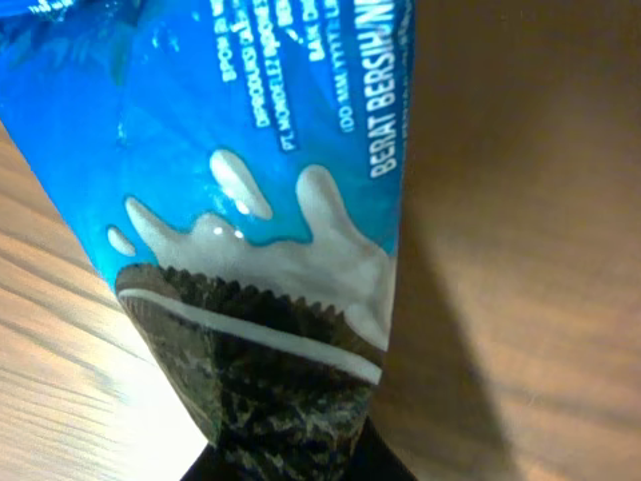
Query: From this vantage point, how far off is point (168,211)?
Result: about 6.2 centimeters
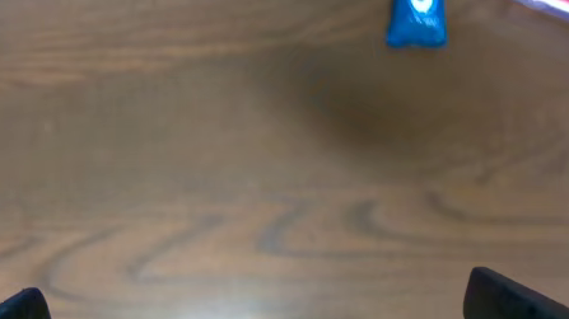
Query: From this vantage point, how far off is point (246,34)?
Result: about 47.2 centimeters
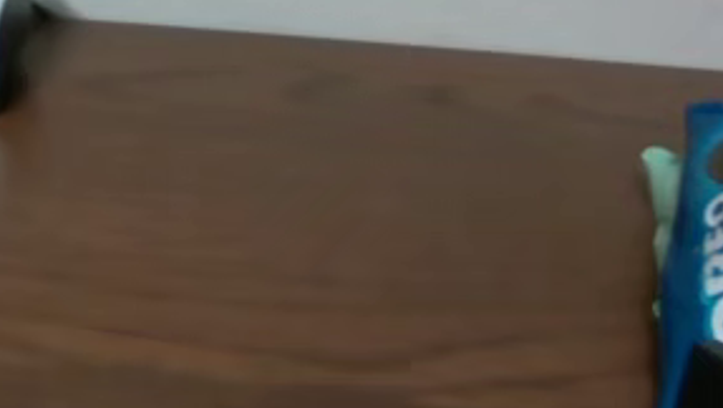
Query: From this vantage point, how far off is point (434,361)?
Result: about 35.2 centimeters
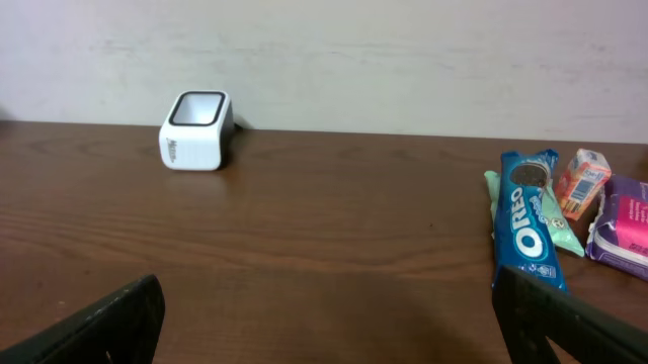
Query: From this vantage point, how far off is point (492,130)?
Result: about 59.9 centimeters
